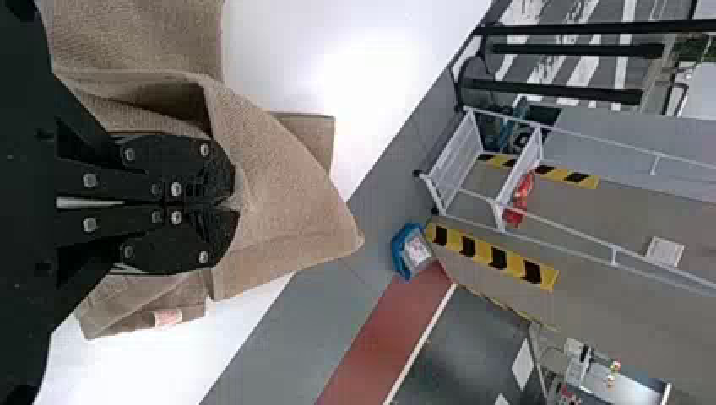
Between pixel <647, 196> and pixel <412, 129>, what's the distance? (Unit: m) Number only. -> 1.273
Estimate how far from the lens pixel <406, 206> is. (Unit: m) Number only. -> 2.120
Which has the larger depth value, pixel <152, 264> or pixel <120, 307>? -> pixel <120, 307>
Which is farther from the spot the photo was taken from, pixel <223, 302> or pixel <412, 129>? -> pixel <412, 129>
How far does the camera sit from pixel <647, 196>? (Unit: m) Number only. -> 1.895
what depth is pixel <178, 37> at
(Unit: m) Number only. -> 0.280
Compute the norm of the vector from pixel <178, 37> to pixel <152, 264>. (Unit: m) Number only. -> 0.206
